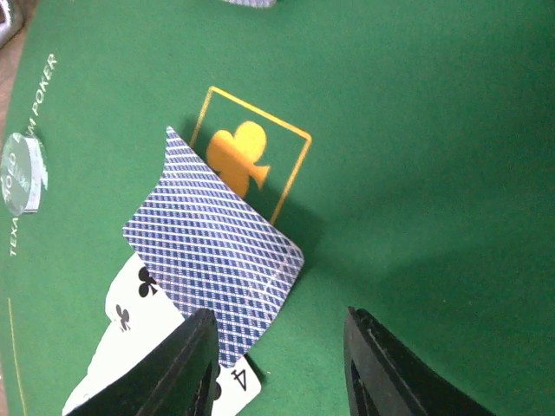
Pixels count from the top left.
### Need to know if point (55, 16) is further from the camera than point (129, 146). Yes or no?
yes

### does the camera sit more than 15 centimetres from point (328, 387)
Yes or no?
no

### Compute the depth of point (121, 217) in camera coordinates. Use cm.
roughly 18.2 centimetres

